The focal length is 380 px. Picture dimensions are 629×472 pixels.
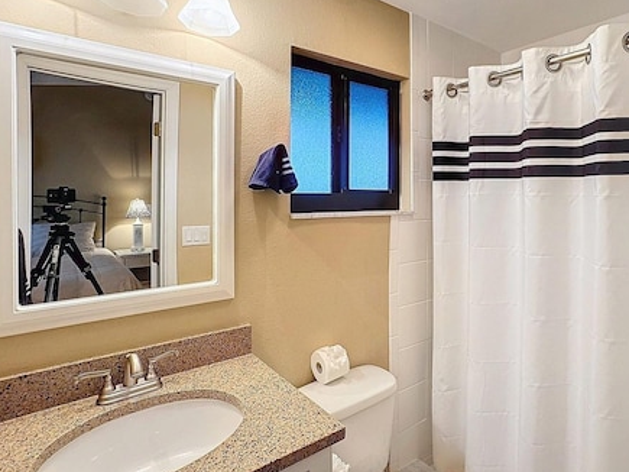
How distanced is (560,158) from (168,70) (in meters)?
1.39

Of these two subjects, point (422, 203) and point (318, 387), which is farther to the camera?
point (422, 203)

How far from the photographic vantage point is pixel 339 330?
63.8 inches

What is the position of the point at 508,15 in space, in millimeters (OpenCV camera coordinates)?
(906, -1030, 1568)

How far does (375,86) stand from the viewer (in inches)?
67.9

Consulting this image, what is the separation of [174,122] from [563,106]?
1.39 metres

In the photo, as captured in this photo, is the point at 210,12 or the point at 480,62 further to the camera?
the point at 480,62

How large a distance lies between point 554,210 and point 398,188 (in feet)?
2.31

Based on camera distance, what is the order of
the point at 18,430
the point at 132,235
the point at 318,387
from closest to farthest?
the point at 18,430 < the point at 132,235 < the point at 318,387

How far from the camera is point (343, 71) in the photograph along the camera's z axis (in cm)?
161

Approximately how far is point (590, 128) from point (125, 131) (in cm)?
153

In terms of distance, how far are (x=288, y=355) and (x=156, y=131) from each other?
91 cm

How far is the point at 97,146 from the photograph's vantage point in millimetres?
1157

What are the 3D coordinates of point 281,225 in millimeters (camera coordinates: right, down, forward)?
(-109, -48, 1443)

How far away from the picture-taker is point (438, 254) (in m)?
1.74

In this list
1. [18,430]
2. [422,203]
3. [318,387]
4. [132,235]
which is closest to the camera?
[18,430]

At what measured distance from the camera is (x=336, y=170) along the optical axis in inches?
65.2

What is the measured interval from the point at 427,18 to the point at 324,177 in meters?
0.93

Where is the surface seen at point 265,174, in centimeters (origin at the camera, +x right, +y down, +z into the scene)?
(-15, -21, 129)

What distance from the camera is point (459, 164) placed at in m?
1.68

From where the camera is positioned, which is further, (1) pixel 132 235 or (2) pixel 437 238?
(2) pixel 437 238

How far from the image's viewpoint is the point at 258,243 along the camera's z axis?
4.61 ft

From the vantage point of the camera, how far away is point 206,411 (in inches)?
46.2
